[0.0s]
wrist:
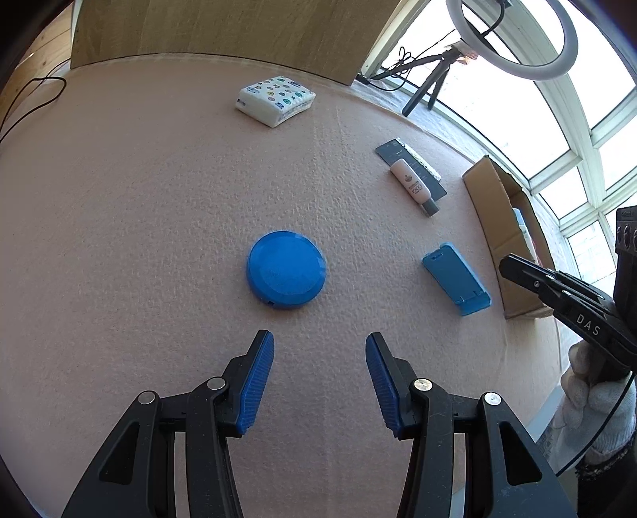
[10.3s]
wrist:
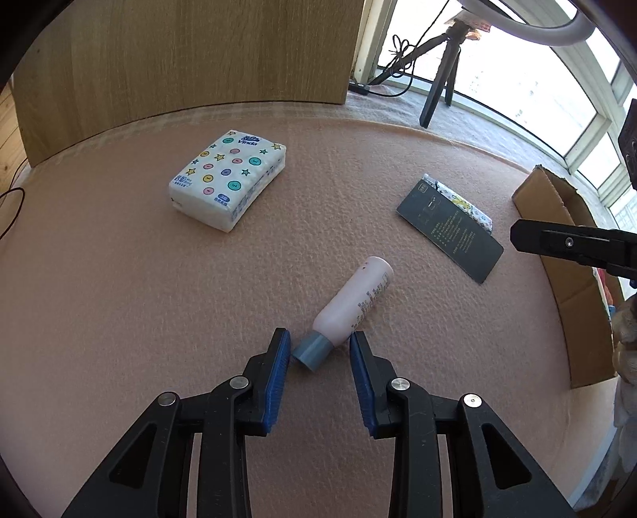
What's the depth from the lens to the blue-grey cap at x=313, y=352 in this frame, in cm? 11.3
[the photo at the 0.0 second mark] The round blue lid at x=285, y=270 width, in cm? 5.0
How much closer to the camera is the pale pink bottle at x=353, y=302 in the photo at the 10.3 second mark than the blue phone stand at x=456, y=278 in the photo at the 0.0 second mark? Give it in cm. 7.9
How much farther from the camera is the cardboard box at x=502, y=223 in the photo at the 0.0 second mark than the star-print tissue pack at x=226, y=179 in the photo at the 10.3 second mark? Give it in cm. 13.8
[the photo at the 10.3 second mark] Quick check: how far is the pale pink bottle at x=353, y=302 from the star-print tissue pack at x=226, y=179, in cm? 10.5
